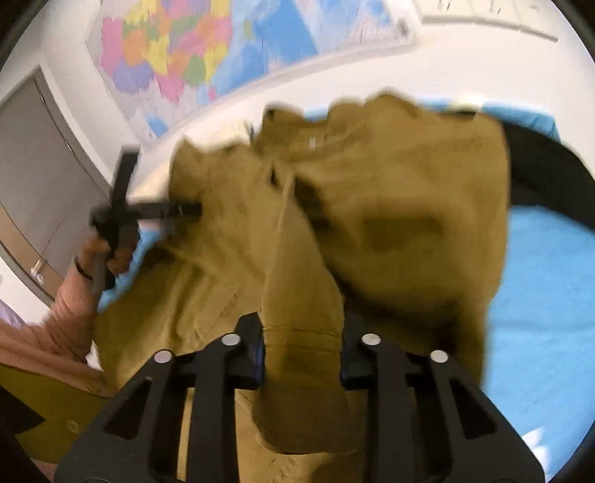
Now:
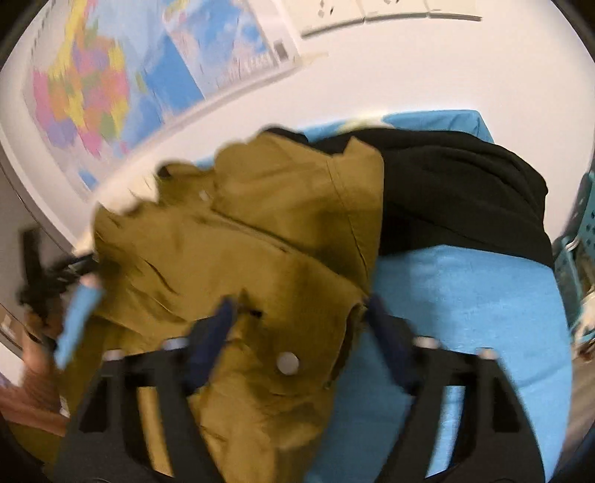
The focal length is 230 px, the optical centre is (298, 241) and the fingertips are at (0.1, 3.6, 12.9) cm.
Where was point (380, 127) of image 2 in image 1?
[482, 113]
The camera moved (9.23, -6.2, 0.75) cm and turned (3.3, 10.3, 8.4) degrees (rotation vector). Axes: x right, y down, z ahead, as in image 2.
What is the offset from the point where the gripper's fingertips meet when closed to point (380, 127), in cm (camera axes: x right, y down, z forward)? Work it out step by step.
Match in image 1: (482, 113)
Lens distortion: too large to triangulate
Depth ≈ 23.6 cm
Right of the camera ≈ 9.7 cm
Down from the camera ≈ -13.4 cm
From the fingertips = (right, down, depth) - fingertips = (9.7, -13.4, 23.6) - (0.1, 3.6, 12.9) = (9.6, -17.0, 10.7) cm
If I closed now, would that point be between the fingertips? no
